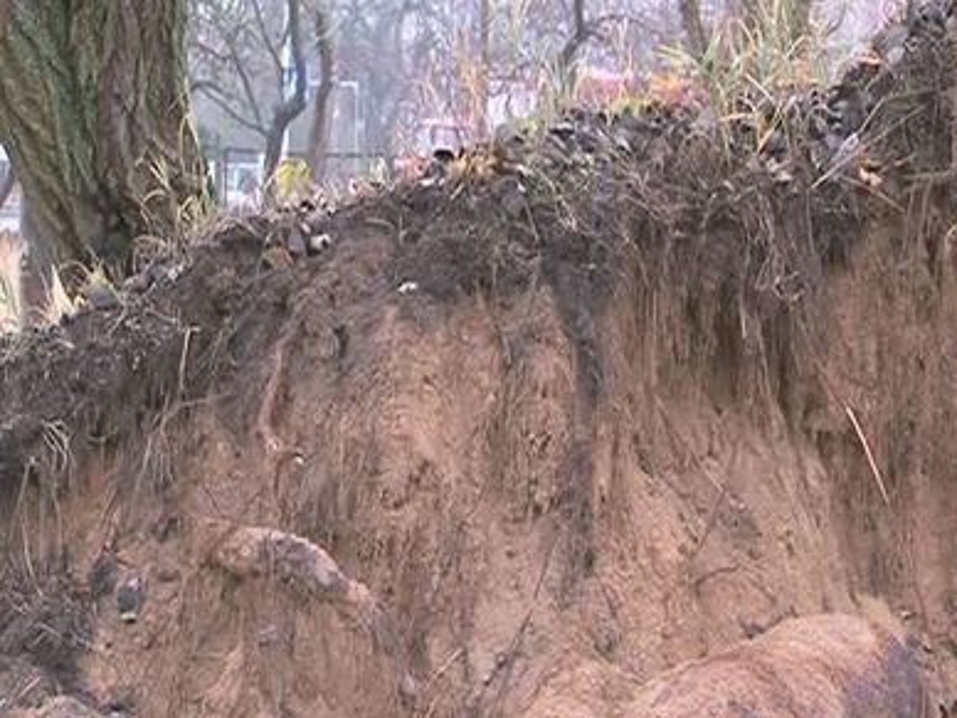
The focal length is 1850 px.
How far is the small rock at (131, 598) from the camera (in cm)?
478.5
